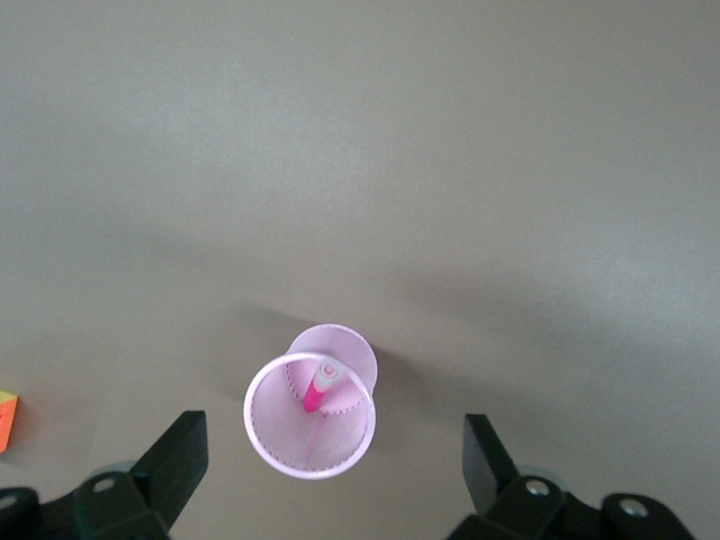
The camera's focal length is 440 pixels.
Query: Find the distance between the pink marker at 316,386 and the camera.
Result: Close to 29.3 cm.
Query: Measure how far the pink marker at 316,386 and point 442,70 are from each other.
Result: Close to 26.4 cm.
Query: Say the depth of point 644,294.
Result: Looks like 35.9 cm.
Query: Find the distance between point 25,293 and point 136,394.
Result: approx 13.9 cm
